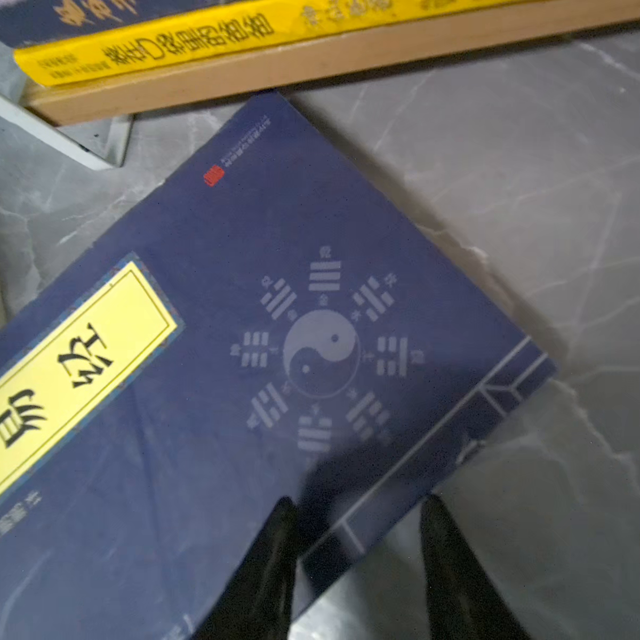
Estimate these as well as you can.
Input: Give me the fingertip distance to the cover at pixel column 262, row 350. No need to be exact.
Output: 0.05 m
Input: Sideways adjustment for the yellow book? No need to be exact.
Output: left by 0.03 m
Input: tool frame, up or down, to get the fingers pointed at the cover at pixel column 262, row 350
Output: up
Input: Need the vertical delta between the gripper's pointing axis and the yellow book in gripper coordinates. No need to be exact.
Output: up by 0.11 m
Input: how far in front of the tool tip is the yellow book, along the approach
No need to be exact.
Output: 0.06 m
